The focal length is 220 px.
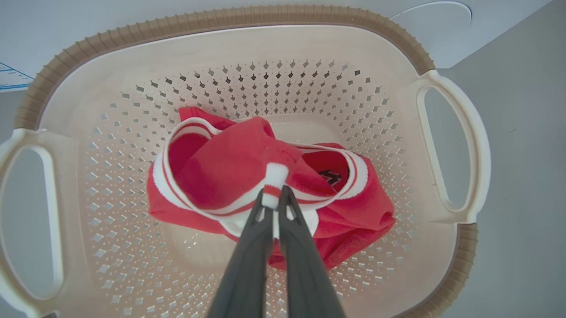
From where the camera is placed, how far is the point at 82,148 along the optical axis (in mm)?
158

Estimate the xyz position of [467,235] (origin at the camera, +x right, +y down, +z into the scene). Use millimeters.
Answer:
(121, 53, 135)

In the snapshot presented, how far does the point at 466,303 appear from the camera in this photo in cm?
25.4

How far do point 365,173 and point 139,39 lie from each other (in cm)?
16.4

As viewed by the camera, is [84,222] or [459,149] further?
[459,149]

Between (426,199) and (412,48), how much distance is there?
0.113 m

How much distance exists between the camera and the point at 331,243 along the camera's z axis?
0.203m

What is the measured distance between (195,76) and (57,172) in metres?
0.117

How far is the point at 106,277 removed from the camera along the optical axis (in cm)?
15.9

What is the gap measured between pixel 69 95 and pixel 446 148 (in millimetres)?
395

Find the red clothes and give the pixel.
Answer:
[221, 168]

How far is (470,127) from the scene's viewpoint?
12.8 cm

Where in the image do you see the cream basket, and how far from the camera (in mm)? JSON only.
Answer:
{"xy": [221, 17], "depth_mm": 139}

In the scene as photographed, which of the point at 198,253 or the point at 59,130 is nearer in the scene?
the point at 59,130

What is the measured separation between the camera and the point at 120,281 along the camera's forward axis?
168 mm

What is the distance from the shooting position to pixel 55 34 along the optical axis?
14.0 cm

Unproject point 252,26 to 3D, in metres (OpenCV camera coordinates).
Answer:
(-0.020, -0.087, 0.145)

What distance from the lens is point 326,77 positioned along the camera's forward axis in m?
0.200

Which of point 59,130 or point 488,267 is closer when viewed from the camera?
point 59,130
